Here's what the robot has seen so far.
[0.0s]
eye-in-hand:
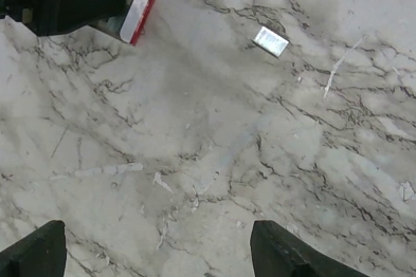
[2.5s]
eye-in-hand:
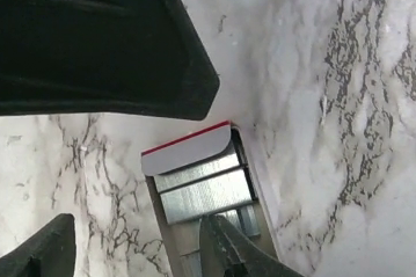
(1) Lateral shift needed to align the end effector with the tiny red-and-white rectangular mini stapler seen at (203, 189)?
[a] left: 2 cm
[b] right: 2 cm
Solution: b
